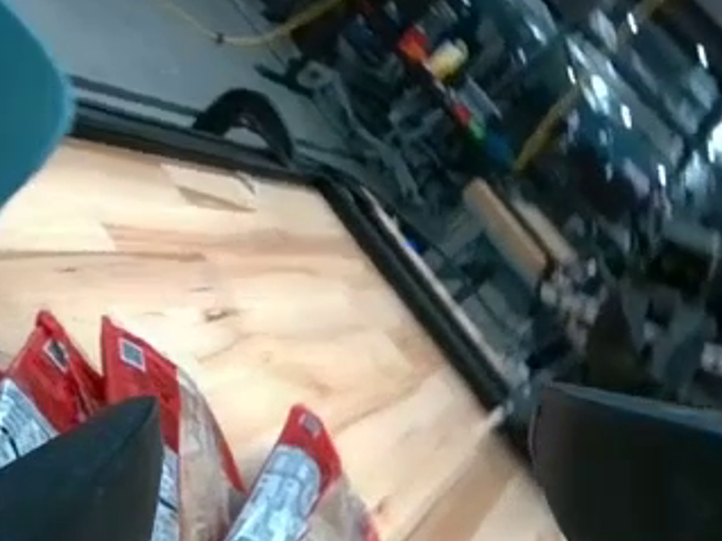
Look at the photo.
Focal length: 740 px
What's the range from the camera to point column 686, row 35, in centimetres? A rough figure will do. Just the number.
383
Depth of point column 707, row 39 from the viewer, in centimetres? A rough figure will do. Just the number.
382
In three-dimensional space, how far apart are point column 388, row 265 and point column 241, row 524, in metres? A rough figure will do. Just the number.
0.54
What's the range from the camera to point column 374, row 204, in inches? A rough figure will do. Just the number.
35
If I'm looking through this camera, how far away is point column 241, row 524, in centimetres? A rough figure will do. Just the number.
28
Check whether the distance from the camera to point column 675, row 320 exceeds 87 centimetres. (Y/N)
N
